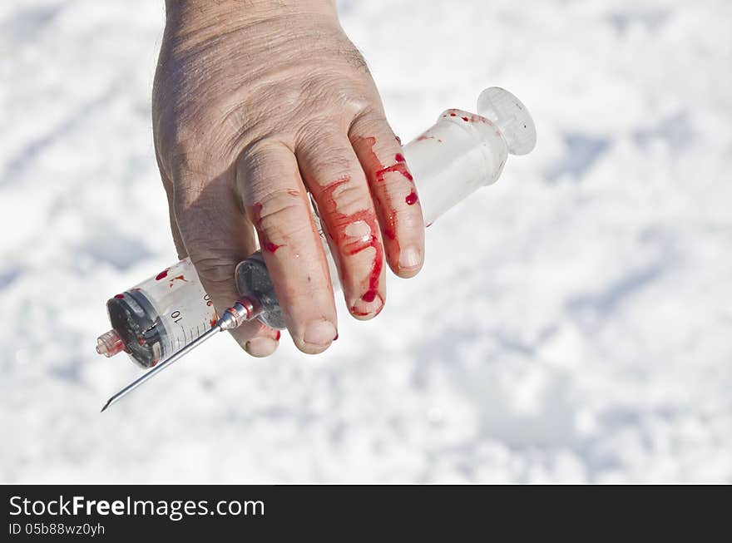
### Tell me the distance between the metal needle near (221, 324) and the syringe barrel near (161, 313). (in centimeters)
Approx. 5.0 centimeters

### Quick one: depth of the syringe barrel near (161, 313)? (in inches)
Approx. 17.0 inches

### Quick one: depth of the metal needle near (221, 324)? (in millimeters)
Approx. 392 millimeters

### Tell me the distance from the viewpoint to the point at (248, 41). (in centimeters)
Approx. 43.3 centimeters

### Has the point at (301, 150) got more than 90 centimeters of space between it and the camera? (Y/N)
N

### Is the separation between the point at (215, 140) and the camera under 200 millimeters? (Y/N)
N

